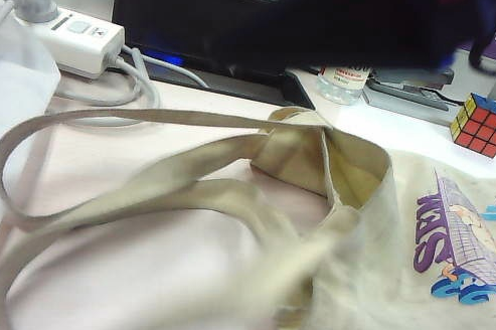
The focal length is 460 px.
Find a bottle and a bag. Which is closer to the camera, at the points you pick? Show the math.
Bottle: at (341, 85), depth ~ 60.4 cm
Bag: at (407, 274), depth ~ 33.5 cm
Compare the depths: 33.5 < 60.4
Answer: bag
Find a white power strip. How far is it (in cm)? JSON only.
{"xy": [81, 41], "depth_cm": 41.8}
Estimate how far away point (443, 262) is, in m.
0.332
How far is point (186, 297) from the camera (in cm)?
27.6
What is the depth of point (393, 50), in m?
0.168
